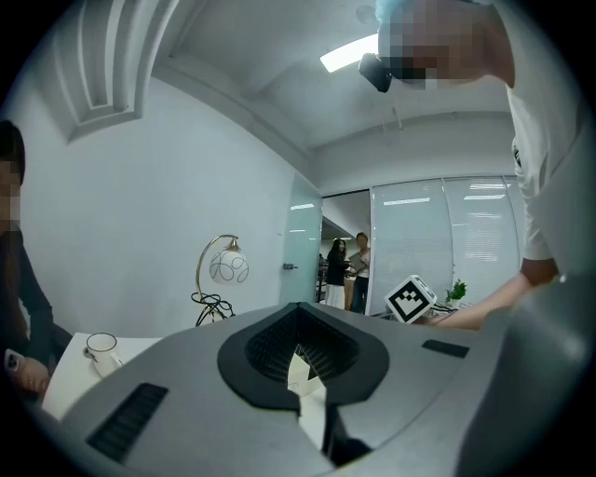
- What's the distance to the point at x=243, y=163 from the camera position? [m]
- 1.373 meters
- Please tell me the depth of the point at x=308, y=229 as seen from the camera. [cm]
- 226.4 centimeters
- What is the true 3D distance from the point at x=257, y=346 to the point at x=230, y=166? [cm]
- 155.9 centimeters
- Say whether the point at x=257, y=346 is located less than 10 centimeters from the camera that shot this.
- yes
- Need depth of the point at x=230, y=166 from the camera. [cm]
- 125.6 centimeters
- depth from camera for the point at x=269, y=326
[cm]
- 7.3 centimeters
